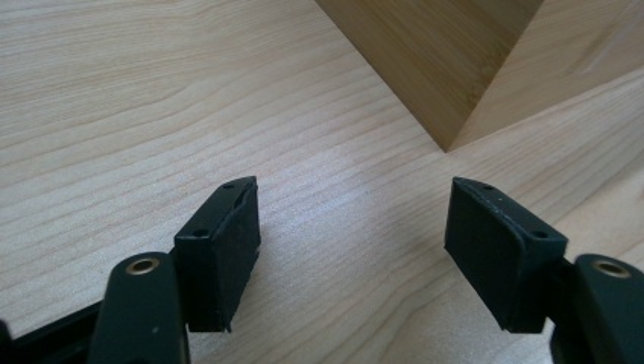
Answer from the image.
Compute the depth of point column 389, row 220 in camera coordinates.
Answer:
Along the camera's viewing axis, point column 389, row 220 is 114 millimeters out.
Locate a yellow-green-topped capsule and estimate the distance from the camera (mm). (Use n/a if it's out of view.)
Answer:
n/a
What is the direct line distance between point column 439, row 305 and point column 107, row 210?
Answer:
Going straight from point column 439, row 305 to point column 107, row 210 covers 112 millimeters.
Find the wooden tea box and give the pixel. (Use n/a if it's out of view.)
Answer:
column 433, row 61
